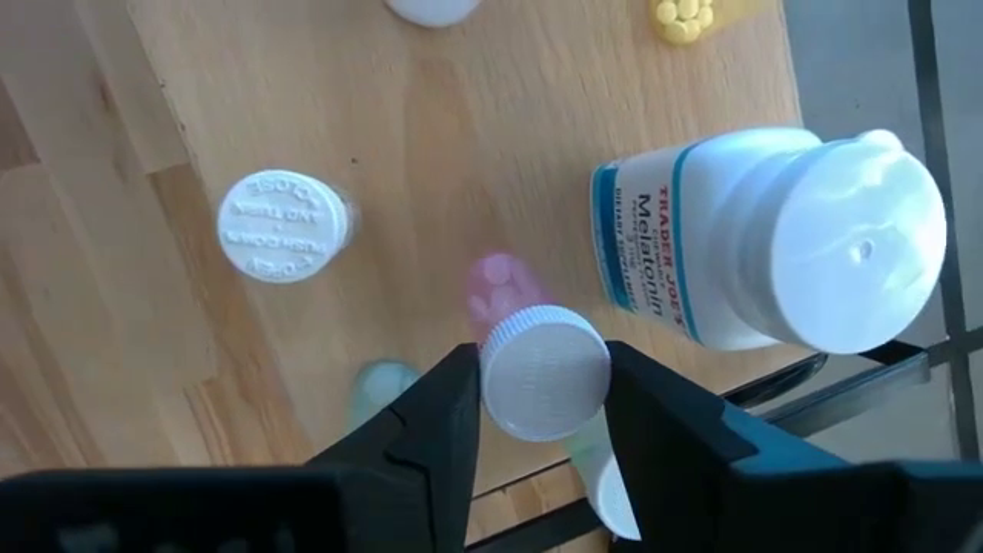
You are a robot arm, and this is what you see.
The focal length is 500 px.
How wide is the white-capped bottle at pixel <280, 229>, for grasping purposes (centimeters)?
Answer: 1.9 centimeters
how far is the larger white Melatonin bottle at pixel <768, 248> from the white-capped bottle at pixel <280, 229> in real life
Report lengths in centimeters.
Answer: 8.1 centimeters
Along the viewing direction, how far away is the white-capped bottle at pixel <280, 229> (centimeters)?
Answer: 7.8 centimeters
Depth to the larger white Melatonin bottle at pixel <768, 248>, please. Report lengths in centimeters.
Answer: 8.5 centimeters
